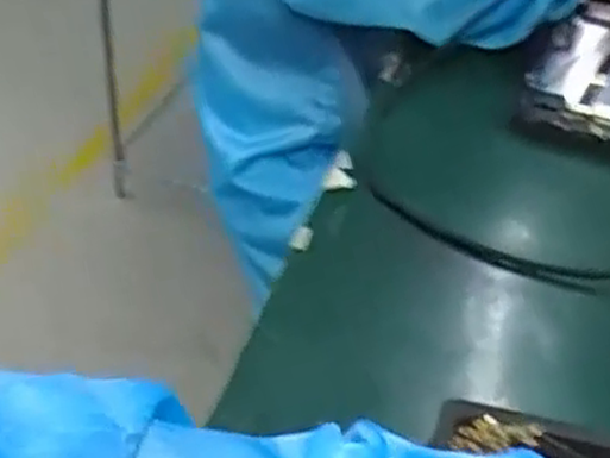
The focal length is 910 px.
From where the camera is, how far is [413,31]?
2.452 ft

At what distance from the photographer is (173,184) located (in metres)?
1.685

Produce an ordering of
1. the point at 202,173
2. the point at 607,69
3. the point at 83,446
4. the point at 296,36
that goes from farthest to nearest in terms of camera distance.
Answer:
the point at 202,173, the point at 296,36, the point at 607,69, the point at 83,446

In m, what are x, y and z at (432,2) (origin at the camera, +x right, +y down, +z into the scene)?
(0.103, -0.182, 0.730)

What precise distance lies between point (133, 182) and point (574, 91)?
44.93 inches

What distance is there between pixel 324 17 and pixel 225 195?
0.248 m

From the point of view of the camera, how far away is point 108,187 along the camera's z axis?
179.7 centimetres

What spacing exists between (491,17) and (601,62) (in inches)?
3.81

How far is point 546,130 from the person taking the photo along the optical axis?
0.670 meters

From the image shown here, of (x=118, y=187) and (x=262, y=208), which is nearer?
(x=262, y=208)

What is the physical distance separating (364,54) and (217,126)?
0.224 meters

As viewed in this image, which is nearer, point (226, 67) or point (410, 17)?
point (410, 17)

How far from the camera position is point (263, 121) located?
2.950 feet

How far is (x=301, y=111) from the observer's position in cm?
87.4

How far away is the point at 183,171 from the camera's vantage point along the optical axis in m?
1.659

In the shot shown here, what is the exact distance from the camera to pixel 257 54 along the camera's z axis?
90.0cm

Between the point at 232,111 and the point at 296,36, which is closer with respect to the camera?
the point at 296,36

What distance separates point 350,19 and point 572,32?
19.3cm

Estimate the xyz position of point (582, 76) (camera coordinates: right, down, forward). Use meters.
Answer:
(0.220, -0.121, 0.717)

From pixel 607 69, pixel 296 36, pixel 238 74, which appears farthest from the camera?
pixel 238 74

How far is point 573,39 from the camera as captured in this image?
30.37 inches

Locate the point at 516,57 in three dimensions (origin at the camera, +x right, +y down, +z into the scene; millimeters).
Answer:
(174, -141, 743)

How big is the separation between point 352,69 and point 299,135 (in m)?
0.098
